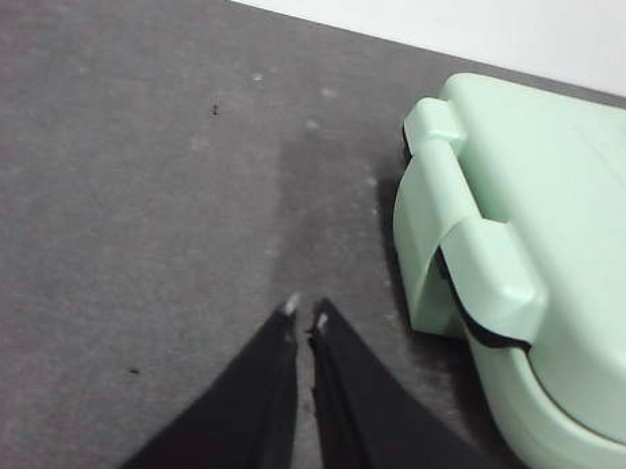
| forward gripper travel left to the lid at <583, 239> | 123 millimetres. |
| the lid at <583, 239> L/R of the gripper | Right. |
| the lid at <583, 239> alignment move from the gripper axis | 113 millimetres to the right, then 43 millimetres down. |
